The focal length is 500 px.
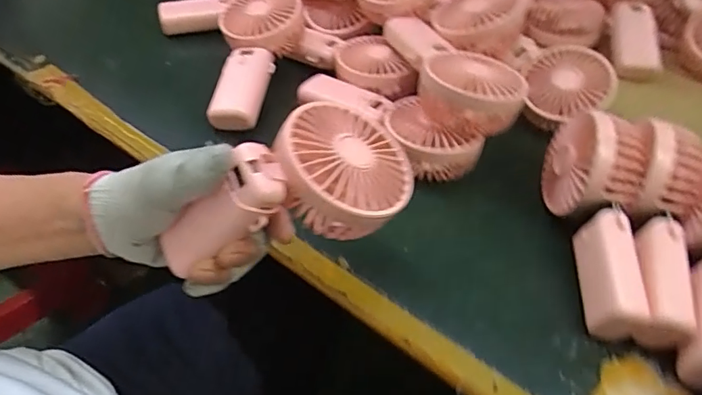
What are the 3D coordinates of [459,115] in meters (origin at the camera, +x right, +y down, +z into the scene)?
(0.091, -0.068, 0.419)

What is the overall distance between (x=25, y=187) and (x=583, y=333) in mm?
397

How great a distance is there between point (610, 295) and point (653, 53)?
1.305 feet

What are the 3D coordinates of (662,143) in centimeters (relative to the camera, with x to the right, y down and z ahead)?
(23.3, -4.1, 37.4)

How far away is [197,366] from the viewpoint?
46.9cm

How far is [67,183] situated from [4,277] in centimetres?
95.6

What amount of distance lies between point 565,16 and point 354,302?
1.425 ft

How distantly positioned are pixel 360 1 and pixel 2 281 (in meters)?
1.006

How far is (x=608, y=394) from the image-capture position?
32.1 cm

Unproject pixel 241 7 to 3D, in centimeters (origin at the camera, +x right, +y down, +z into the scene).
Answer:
(-12.2, -21.1, 55.3)

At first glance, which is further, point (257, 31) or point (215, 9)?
point (215, 9)

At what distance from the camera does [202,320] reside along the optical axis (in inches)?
19.29

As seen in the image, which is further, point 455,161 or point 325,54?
point 325,54

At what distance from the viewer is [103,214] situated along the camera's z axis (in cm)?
31.7

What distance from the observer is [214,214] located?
293mm

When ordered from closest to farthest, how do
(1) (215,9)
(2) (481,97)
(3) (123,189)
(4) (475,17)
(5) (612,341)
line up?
(3) (123,189) < (5) (612,341) < (2) (481,97) < (4) (475,17) < (1) (215,9)

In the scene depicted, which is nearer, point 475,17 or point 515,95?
point 515,95

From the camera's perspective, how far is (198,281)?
1.017ft

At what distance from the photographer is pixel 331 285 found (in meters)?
0.370

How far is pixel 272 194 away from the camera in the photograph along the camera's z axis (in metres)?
0.280

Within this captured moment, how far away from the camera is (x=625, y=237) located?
0.351m

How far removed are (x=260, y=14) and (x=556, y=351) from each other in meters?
0.438

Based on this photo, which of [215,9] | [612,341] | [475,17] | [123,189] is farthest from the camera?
[215,9]
